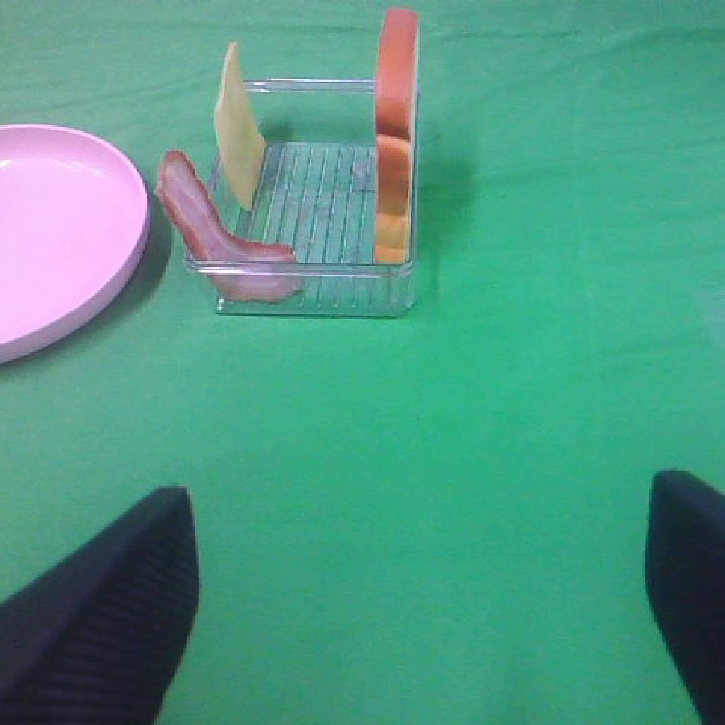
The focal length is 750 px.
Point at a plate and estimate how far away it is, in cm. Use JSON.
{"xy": [38, 207], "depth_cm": 51.7}
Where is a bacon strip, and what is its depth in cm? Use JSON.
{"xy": [189, 207], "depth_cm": 43.7}
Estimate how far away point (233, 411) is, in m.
0.425
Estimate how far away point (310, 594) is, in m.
0.360
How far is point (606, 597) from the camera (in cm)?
35.8
